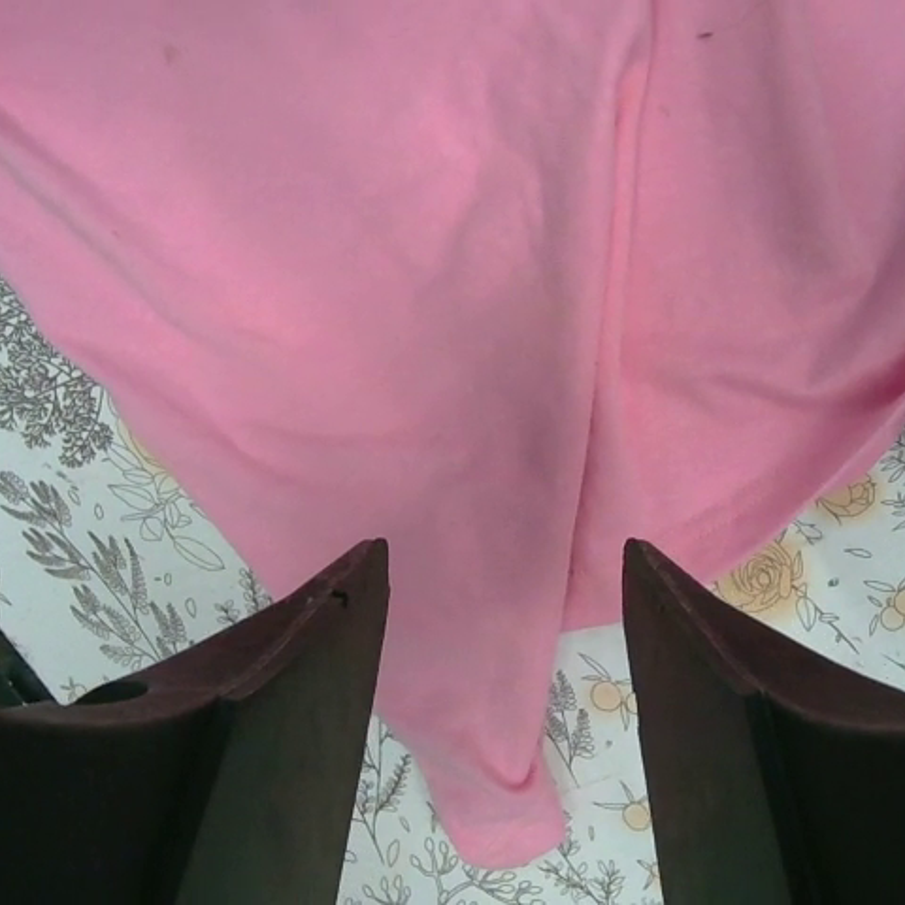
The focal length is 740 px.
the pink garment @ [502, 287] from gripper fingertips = 4.4 inches.
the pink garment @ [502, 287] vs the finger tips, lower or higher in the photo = Higher.
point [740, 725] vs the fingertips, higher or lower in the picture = Lower.
